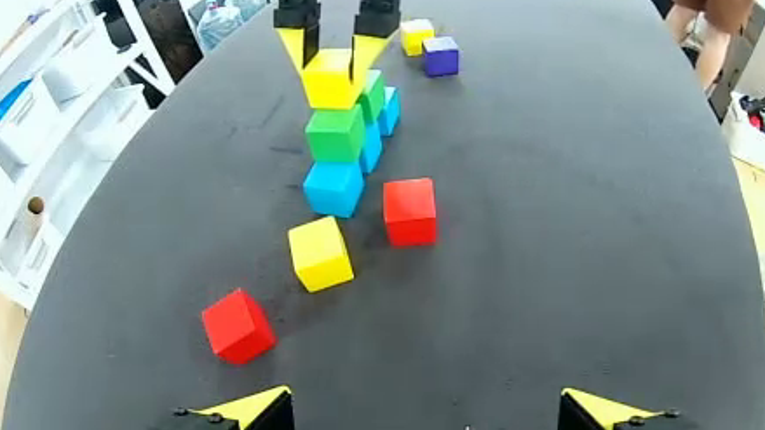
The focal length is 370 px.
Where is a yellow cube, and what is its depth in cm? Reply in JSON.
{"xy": [321, 260], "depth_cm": 20.4}
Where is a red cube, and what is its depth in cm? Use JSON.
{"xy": [236, 322], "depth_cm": 18.7}
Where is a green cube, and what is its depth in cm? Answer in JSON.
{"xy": [335, 131], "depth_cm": 21.3}
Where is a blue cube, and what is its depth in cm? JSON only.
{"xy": [331, 187], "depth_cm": 22.8}
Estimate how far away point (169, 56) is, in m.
1.384
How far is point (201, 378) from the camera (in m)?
0.199
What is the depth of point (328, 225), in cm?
21.5
